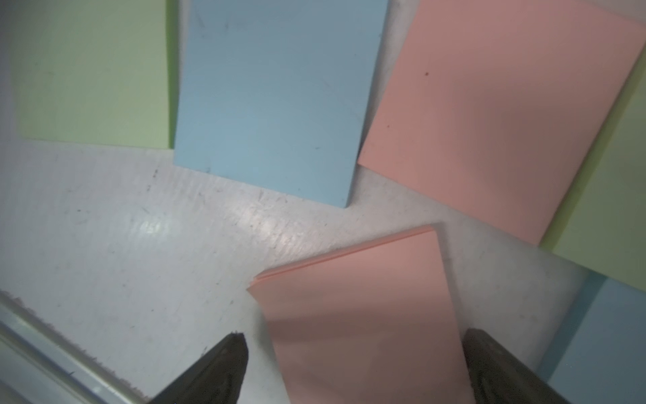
How distant is the loose pink note at pixel (360, 315) from pixel (511, 116)? Report lengths in centimeters. Digits only. 9.2
How much distance separates the camera from the loose pink note at pixel (360, 315)? Report lengths in centimeters. Digits only. 9.3
What distance is there between pixel (363, 392) and pixel (67, 137)? Report lengths in centimeters. Digits only. 17.3
how far away is pixel (211, 93) from pixel (451, 321)
Report lengths in centimeters. Digits only. 13.0
Check whether the distance from the camera to pixel (511, 116) is below 6.4 cm. Answer yes or no. No
From where this photo was taken, how far away is pixel (283, 311)? Report lengths in centimeters. Digits only. 9.7
How far does the camera sit from pixel (67, 137)? Report lengths in centimeters. Digits only. 10.6
Range to pixel (451, 321)? Report lengths in centimeters. Digits only. 8.9
